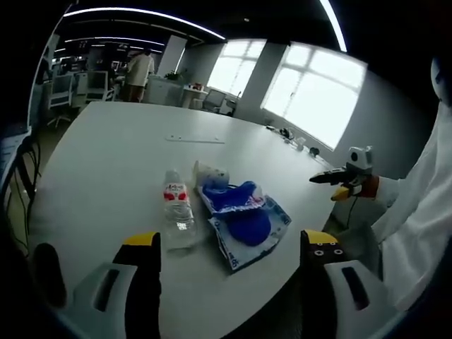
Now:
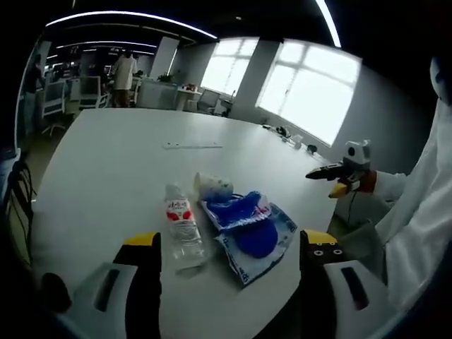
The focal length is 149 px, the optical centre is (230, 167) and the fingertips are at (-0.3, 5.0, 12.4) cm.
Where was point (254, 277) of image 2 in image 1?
[244, 263]
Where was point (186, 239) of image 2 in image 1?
[179, 217]
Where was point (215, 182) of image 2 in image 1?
[212, 170]
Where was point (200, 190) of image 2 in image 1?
[198, 176]
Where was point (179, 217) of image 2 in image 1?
[174, 198]
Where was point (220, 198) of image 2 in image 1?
[216, 186]
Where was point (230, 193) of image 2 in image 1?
[226, 182]
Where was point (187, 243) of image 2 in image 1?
[180, 222]
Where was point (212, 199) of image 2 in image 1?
[209, 186]
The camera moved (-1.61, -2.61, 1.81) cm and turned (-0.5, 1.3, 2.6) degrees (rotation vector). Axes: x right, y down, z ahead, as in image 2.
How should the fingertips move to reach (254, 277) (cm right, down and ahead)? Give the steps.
Match in image 1: (244, 263)
Lens distortion: too large to triangulate
Estimated depth ≈ 21.0 cm
Right of the camera ≈ 4.2 cm
Down from the camera ≈ 19.4 cm
From the fingertips = (right, down, depth) - fingertips = (4.2, 19.4, 21.0) - (-0.3, 5.0, 12.4) = (4.5, 14.4, 8.6) cm
If I closed now, would that point be between the fingertips? no
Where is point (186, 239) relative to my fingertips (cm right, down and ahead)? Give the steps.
Match in image 1: (179, 217)
Lens distortion: too large to triangulate
Estimated depth ≈ 20.1 cm
Right of the camera ≈ -6.8 cm
Down from the camera ≈ 10.8 cm
From the fingertips = (right, down, depth) - fingertips = (-6.8, 10.8, 20.1) - (-0.3, 5.0, 12.4) = (-6.5, 5.8, 7.7) cm
If I closed now, would that point be between the fingertips? no
